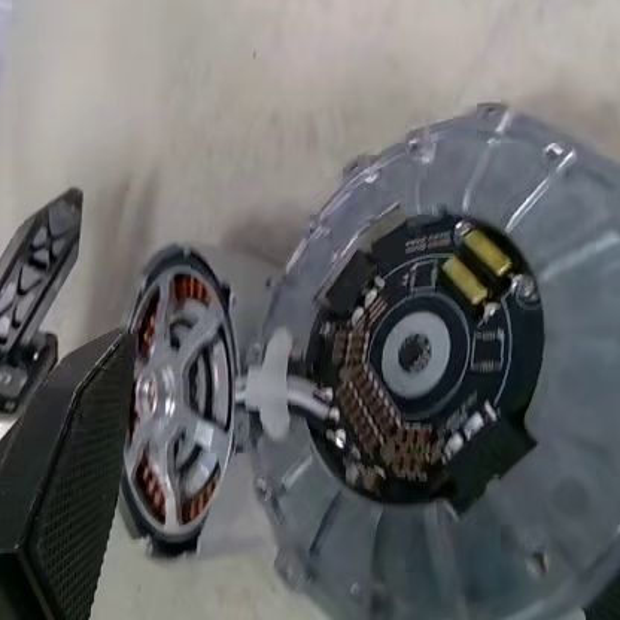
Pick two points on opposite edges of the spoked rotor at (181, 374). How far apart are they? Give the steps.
Actual span ≈ 7.7 cm
Opposite edges: (172, 552), (189, 248)
Apparent span = √((189 − 172)² + (552 − 248)²) = 304 px
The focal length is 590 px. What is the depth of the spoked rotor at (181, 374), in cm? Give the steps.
Depth = focal length × actual span / apparent span = 590 × 7.7 / 304 = 14.9 cm
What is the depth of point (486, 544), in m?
0.080
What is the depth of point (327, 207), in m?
0.129
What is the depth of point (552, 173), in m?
0.091
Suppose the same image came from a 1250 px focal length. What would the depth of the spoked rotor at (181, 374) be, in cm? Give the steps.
Depth = focal length × actual span / apparent span = 1250 × 7.7 / 304 = 31.7 cm
